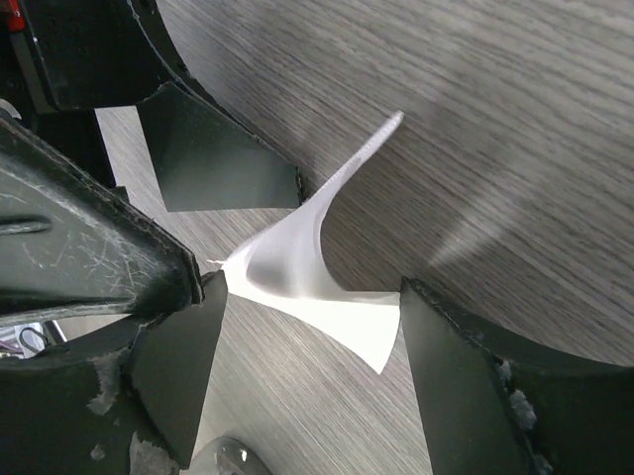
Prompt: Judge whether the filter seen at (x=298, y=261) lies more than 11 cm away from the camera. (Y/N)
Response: Y.

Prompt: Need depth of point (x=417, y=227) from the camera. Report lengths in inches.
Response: Approximately 5.7 in.

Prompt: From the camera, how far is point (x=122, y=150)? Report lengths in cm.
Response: Approximately 28.9 cm.

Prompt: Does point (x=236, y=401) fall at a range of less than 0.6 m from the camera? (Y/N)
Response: Y.

